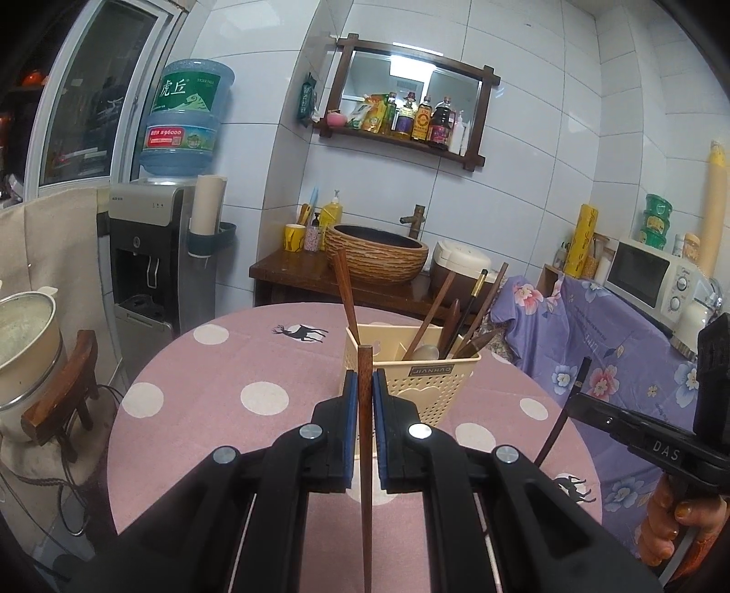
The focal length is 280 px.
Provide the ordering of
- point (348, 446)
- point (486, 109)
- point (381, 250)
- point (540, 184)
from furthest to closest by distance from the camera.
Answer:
1. point (540, 184)
2. point (486, 109)
3. point (381, 250)
4. point (348, 446)

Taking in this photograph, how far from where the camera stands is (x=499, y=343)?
884 mm

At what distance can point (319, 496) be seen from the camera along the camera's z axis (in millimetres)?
247

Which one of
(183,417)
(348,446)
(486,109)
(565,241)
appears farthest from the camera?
(565,241)

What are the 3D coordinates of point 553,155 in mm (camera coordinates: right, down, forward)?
(950, -763, 1021)

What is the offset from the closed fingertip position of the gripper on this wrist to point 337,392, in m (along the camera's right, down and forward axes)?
(-0.043, 0.098, 0.286)

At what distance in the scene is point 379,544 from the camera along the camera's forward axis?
203 millimetres

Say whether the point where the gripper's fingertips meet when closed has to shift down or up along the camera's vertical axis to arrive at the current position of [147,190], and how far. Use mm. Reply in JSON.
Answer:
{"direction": "up", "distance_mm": 357}

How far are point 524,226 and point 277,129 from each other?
1173 millimetres

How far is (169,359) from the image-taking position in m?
0.370

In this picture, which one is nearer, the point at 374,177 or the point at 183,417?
the point at 183,417

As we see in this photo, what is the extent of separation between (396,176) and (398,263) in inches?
20.28

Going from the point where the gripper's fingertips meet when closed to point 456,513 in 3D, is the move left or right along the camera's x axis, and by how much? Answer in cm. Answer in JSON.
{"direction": "right", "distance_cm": 2.1}

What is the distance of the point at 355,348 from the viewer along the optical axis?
25.7cm

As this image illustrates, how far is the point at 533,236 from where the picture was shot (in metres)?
1.199

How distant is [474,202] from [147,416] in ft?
4.434

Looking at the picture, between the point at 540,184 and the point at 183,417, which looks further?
the point at 540,184

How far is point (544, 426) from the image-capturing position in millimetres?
407

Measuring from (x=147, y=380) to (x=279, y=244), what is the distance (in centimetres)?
86.7

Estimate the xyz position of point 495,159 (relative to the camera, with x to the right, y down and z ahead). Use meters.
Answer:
(0.604, -0.683, 1.075)

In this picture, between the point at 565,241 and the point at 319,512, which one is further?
the point at 565,241

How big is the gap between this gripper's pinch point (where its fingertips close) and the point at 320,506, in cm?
20.8

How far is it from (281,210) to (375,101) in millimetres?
619

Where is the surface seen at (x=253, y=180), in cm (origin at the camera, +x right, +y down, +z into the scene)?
(-36.9, -41.5, 80.7)

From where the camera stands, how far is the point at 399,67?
3.059 feet

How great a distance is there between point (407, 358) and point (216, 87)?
0.886 metres

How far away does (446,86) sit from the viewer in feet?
3.147
